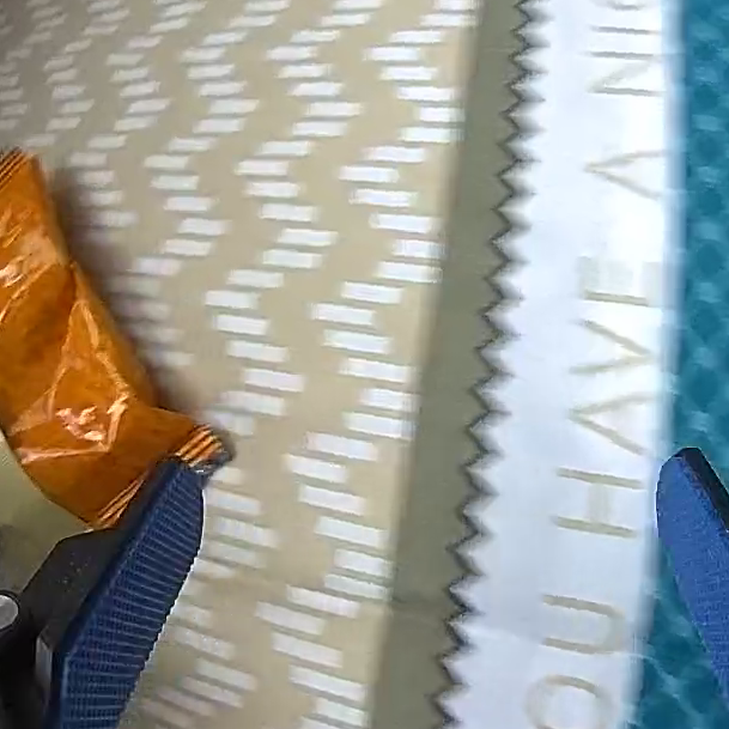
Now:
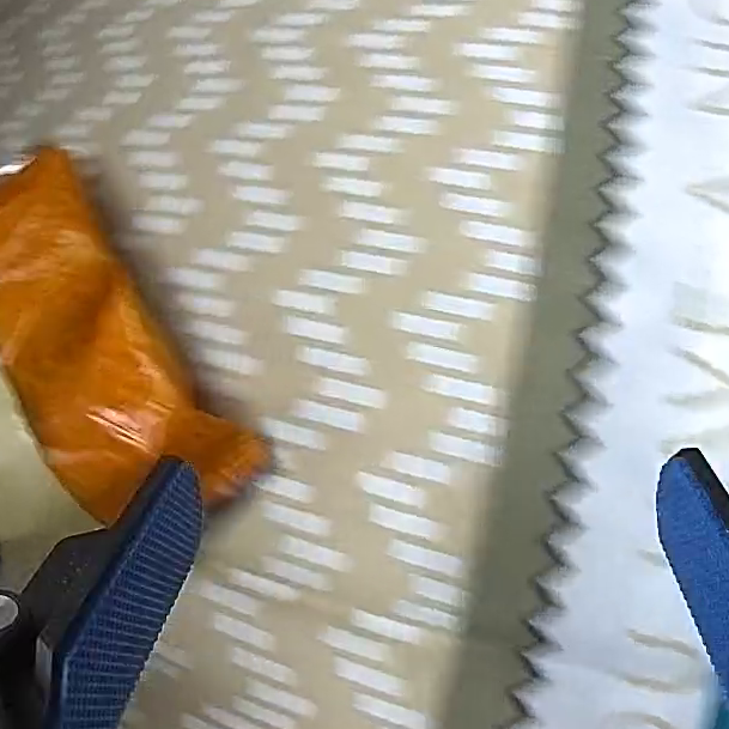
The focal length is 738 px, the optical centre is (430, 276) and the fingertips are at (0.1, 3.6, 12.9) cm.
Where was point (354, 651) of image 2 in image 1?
[291, 626]
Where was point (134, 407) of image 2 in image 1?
[96, 406]
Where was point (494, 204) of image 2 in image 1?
[402, 195]
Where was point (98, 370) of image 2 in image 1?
[63, 371]
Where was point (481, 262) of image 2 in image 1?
[390, 251]
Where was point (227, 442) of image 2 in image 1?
[185, 435]
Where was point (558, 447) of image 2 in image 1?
[470, 421]
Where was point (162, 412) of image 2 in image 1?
[119, 409]
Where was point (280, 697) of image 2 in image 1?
[225, 673]
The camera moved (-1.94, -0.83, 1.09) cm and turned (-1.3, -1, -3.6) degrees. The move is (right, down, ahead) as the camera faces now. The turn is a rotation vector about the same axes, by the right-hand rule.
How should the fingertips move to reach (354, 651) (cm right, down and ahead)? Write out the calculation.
In image 1: (291, 626)
Lens distortion: too large to triangulate
Estimated depth: about 16.1 cm
Right of the camera: about -1.8 cm
Down from the camera: about 9.0 cm
Offset = (right, down, depth) - fingertips = (-1.8, 9.0, 16.1) - (0.1, 3.6, 12.9) = (-1.9, 5.4, 3.2) cm
Would closing now pinch that exact spot? no
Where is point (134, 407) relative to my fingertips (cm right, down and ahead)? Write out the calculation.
In image 1: (96, 406)
Lens distortion: too large to triangulate
Estimated depth: about 17.1 cm
Right of the camera: about -7.3 cm
Down from the camera: about 3.2 cm
Offset = (right, down, depth) - fingertips = (-7.3, 3.2, 17.1) - (0.1, 3.6, 12.9) = (-7.4, -0.4, 4.2) cm
Would closing now pinch that exact spot? no
